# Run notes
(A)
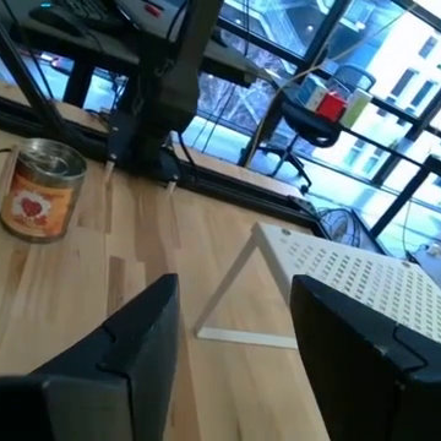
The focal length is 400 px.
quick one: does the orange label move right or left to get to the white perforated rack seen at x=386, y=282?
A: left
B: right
B
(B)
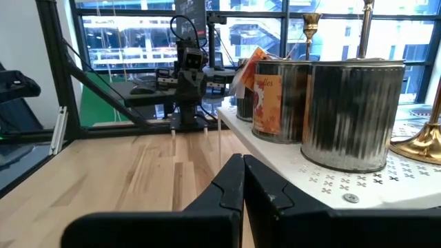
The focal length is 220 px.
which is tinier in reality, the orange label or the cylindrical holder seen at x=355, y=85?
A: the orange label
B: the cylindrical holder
A
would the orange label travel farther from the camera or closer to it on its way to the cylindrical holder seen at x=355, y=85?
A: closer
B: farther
A
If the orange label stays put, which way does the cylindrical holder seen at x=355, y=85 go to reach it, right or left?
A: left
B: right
A
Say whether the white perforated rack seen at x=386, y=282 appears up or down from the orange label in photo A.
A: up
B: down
B
